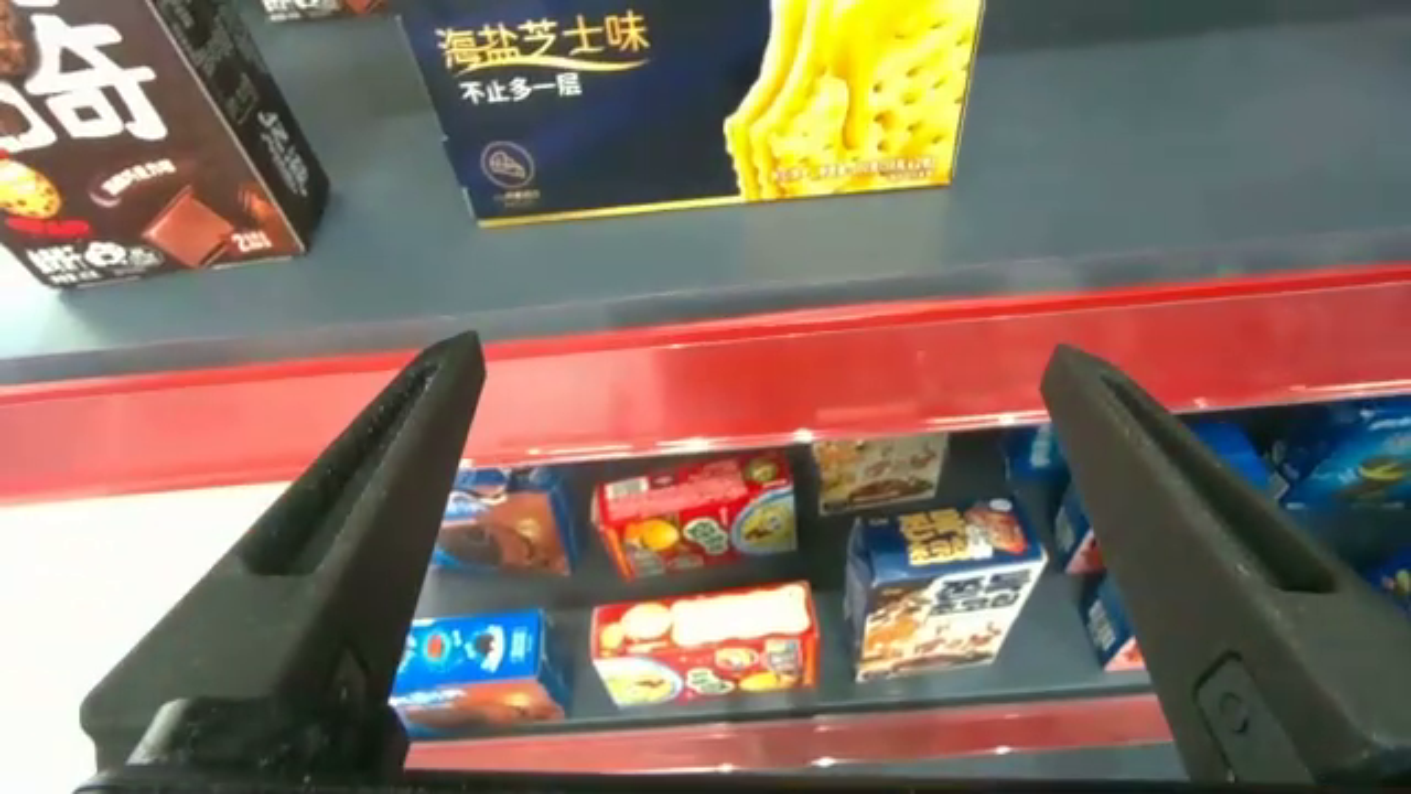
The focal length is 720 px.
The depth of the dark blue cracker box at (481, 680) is 46 centimetres.
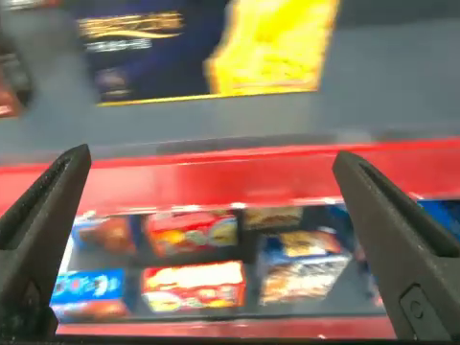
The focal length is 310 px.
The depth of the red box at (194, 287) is 45 centimetres.
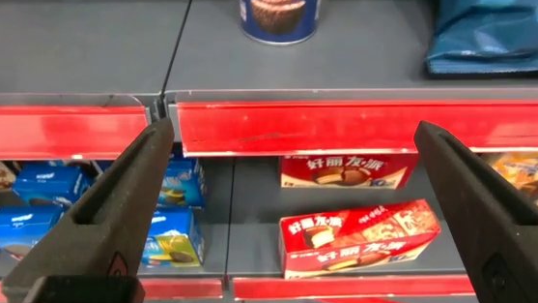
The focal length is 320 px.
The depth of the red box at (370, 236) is 48 centimetres.
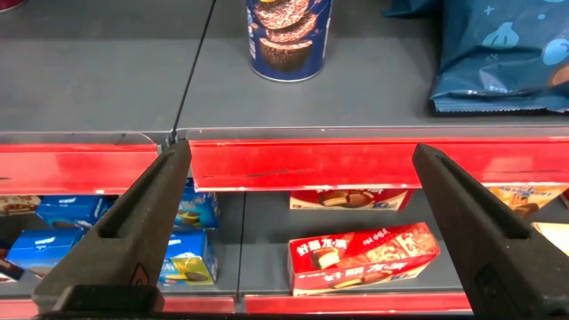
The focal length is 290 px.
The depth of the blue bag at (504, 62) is 19 centimetres.
